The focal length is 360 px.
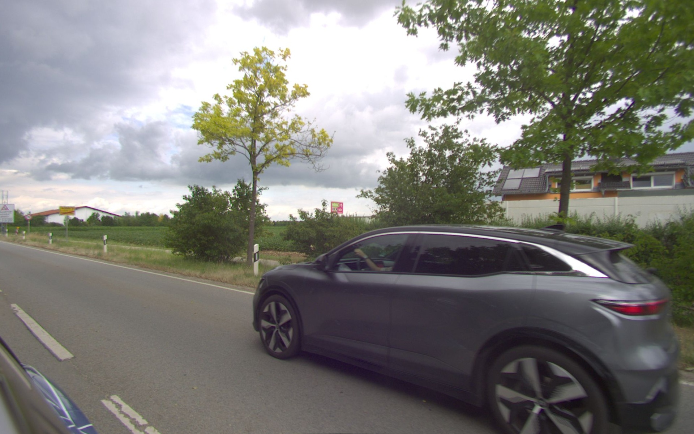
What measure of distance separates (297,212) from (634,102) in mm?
7720

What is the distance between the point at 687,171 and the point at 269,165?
23698 millimetres

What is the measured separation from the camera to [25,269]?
12.9m

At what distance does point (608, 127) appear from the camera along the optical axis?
5764 millimetres

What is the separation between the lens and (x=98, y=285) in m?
9.14

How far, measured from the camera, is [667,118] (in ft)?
18.6

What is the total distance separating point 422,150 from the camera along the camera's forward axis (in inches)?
322

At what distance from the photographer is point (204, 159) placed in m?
12.0

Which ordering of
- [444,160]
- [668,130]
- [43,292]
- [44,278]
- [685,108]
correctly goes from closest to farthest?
[685,108] < [668,130] < [444,160] < [43,292] < [44,278]

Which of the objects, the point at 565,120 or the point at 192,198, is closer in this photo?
the point at 565,120

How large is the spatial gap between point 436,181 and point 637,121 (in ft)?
12.5

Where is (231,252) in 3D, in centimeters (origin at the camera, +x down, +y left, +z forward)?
(123, 381, 1250)

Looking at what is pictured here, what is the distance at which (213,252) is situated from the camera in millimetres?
15261

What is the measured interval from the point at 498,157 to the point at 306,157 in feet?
23.1

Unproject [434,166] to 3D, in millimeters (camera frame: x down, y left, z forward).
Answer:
(-1144, -2225, 8610)

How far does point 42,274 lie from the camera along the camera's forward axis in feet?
37.8

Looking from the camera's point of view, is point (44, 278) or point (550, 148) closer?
point (550, 148)

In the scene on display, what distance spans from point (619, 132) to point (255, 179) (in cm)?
980

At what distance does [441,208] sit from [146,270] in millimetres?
10513

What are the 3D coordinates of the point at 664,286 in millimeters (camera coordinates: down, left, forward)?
(385, -1805, 2017)

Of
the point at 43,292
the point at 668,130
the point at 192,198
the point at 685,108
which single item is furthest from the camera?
the point at 192,198

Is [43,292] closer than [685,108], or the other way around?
[685,108]

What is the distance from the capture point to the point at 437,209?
8.18 meters
